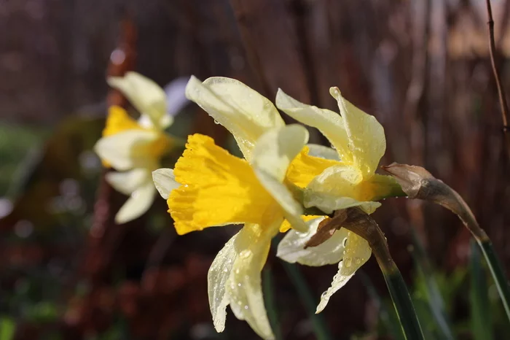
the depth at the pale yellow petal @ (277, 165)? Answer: roughly 21.8 cm
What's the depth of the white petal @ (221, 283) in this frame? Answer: roughly 25.4 cm
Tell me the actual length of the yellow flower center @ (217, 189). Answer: roughly 3.9 cm
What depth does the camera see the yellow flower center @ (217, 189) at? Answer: roughly 24.2 cm
